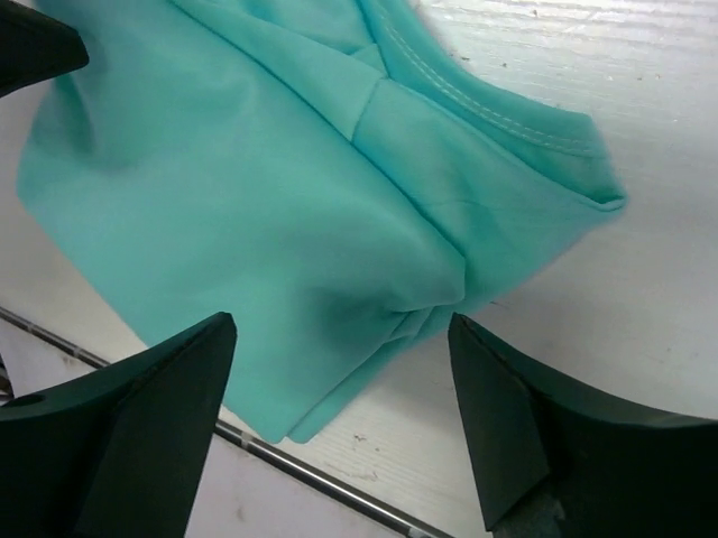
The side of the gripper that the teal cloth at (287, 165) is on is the left.
